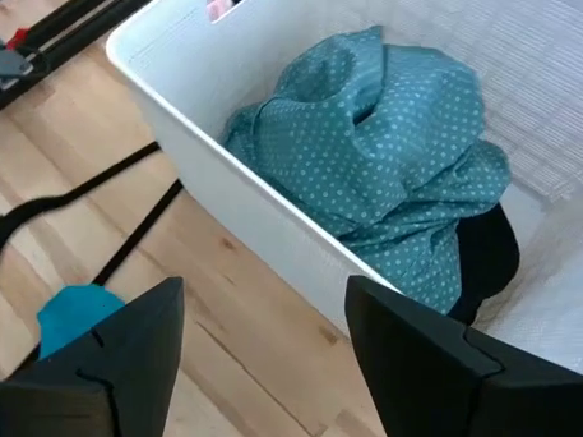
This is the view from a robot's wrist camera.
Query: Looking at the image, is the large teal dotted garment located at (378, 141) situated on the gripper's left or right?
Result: That's right.
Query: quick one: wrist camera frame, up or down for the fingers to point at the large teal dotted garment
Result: In the picture, up.
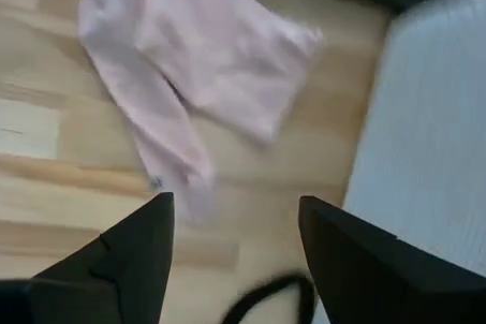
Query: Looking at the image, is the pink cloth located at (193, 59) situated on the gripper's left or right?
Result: That's left.
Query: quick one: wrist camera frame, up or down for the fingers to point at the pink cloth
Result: In the picture, up.
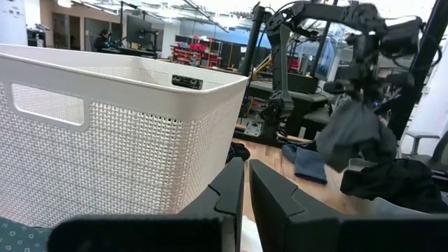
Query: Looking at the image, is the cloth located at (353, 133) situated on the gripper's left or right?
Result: That's right.
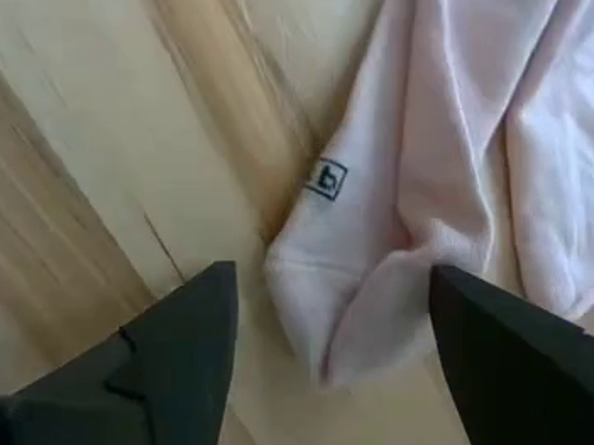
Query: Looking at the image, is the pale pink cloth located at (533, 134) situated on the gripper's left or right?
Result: That's right.
